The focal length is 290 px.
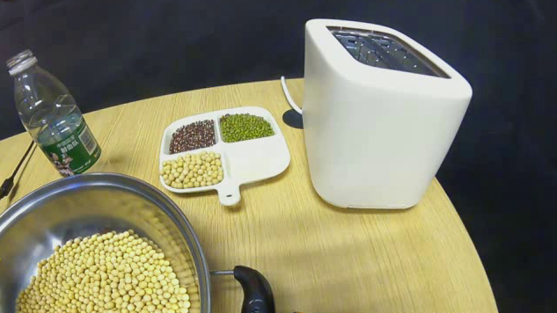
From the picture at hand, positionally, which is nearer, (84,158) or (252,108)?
(84,158)

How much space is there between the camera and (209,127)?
37.0cm

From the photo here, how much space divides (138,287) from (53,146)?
0.18 metres

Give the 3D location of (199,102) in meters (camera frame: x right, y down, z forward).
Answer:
(-0.125, -0.106, 0.463)

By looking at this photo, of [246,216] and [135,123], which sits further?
[135,123]

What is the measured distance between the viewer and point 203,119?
39.0cm

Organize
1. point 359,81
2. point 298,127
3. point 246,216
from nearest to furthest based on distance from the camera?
point 359,81
point 246,216
point 298,127

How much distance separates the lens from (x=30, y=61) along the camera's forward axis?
0.18 meters

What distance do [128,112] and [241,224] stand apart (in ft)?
1.13

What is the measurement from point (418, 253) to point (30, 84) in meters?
0.39

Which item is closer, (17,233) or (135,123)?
(17,233)

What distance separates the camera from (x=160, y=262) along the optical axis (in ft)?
0.68

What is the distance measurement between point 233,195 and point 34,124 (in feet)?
0.69

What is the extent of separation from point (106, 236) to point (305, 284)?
188mm

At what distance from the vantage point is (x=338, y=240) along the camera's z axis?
24.4 centimetres

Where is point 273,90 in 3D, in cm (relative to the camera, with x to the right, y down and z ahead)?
(-0.5, -13.0, 48.9)

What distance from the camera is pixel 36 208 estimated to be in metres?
0.20

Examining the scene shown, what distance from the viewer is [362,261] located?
0.741ft

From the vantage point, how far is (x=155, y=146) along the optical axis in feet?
1.20

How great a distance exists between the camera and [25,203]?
19.8 cm

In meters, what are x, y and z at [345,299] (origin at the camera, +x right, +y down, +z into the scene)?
(0.058, 0.120, 0.198)

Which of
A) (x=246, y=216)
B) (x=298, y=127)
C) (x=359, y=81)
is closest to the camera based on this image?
(x=359, y=81)

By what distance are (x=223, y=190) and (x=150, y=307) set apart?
13.7 centimetres
